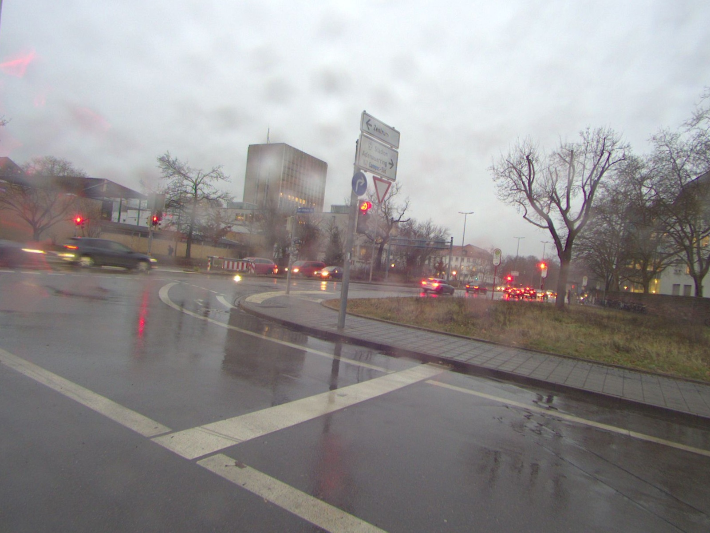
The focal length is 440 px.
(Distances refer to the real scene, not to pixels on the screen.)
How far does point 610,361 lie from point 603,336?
390 centimetres

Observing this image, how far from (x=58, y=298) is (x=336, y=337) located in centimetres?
692

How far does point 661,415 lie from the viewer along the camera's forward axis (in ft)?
22.1

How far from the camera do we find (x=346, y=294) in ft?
68.5

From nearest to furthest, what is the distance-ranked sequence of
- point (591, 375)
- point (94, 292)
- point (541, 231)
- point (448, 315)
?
point (591, 375), point (94, 292), point (448, 315), point (541, 231)

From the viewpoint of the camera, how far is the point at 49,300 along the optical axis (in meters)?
10.4

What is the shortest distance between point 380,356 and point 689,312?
4225 centimetres

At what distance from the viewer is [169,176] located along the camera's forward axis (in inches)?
2073

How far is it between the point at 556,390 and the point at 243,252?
71875 mm

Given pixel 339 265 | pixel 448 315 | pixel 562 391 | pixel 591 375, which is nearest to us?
pixel 562 391

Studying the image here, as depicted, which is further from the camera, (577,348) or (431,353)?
(577,348)

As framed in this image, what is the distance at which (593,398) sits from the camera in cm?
722

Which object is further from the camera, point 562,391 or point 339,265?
point 339,265

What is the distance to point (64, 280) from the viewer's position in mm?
14529

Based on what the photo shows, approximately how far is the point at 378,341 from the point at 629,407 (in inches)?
188

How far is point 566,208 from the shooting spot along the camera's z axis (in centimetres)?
2546

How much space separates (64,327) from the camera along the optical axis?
24.5 feet

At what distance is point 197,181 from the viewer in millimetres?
56135

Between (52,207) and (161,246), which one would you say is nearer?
(52,207)

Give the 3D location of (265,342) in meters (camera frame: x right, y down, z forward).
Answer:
(-1.79, 1.45, 8.71)

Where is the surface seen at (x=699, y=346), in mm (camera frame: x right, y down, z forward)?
(10671, 2383, 13375)

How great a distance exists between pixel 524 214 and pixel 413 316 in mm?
16738

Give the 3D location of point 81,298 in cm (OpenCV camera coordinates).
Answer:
(-694, 78, 1118)
